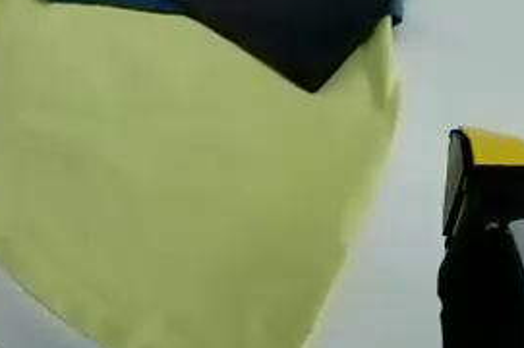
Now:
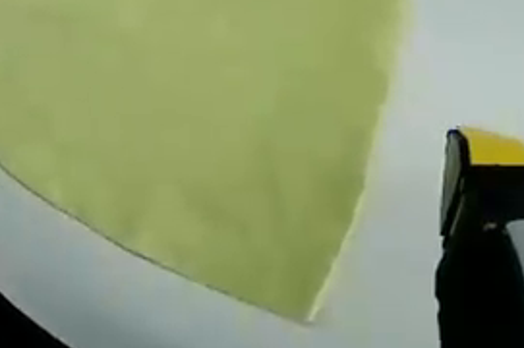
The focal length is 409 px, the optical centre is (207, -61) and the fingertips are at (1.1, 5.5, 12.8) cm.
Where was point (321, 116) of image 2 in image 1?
[285, 277]
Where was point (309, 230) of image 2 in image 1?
out of view
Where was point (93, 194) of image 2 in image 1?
[89, 309]
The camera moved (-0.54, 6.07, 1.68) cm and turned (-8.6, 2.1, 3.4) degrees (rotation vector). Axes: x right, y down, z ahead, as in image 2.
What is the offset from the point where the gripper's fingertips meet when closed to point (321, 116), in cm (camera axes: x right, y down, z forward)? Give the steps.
In image 1: (285, 277)
Lens distortion: too large to triangulate
Depth by eye ≈ 14.0 cm
Right of the camera ≈ 4.3 cm
Down from the camera ≈ 6.7 cm
From the fingertips = (right, down, depth) − fingertips = (4.3, 6.7, 14.0) − (1.1, 5.5, 12.8) = (3.2, 1.2, 1.2) cm
Between the fingers? maybe
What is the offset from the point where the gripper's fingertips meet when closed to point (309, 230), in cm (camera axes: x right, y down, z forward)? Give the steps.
In image 1: out of view, so can't triangulate
Depth by eye ≈ 11.2 cm
Right of the camera ≈ 3.5 cm
Down from the camera ≈ 10.1 cm
From the fingertips = (right, down, depth) − fingertips = (3.5, 10.1, 11.2) − (1.1, 5.5, 12.8) = (2.4, 4.6, -1.6) cm
Between the fingers? no
